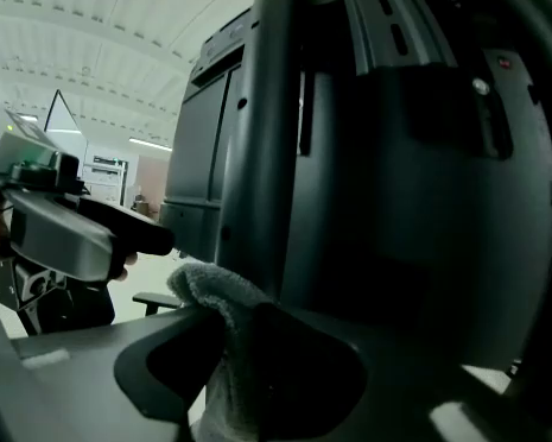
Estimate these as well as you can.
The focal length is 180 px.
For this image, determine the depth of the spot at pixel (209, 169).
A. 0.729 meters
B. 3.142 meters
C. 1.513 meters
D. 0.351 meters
D
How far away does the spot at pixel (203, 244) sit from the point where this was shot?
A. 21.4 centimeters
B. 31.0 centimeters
B
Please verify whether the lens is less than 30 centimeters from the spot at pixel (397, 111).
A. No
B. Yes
B
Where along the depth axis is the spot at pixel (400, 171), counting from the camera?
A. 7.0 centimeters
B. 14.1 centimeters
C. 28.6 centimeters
B
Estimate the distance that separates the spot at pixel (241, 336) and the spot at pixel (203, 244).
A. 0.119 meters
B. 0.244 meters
B
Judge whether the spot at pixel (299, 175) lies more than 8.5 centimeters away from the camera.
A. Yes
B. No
A
